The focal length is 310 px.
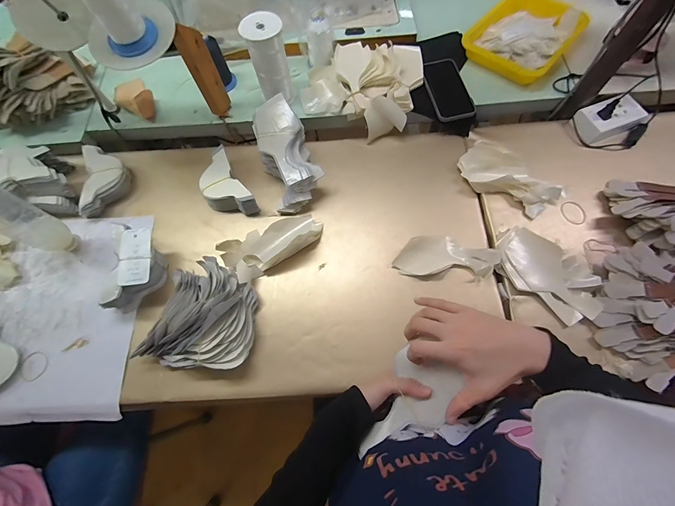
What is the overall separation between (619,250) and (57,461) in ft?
3.787

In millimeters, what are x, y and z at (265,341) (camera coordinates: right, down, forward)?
(-128, 157, 559)

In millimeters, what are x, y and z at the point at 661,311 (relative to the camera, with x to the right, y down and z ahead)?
(506, 92, 478)

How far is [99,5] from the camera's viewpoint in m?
0.409

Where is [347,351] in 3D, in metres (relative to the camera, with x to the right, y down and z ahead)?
(0.018, 0.171, 0.541)

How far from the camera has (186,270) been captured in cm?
59.4

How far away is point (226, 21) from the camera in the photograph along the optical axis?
720mm

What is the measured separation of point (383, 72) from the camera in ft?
2.254

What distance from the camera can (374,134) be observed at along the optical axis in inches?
26.26

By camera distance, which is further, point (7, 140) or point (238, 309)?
point (7, 140)

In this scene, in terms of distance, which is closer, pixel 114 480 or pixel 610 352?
pixel 610 352

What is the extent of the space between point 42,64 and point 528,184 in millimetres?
1020

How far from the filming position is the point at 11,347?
0.562 meters

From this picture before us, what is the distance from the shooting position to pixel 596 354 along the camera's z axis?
1.661 feet

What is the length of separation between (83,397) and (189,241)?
0.313m

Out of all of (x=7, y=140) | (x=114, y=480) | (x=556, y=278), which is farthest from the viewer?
(x=7, y=140)

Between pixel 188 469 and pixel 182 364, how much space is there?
0.769 metres

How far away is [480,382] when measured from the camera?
338mm

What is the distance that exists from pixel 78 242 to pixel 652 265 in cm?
104.9

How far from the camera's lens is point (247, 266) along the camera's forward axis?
1.924 feet

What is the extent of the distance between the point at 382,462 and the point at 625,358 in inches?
18.76

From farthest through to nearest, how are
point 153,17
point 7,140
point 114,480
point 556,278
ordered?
1. point 7,140
2. point 114,480
3. point 556,278
4. point 153,17

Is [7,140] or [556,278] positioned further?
[7,140]
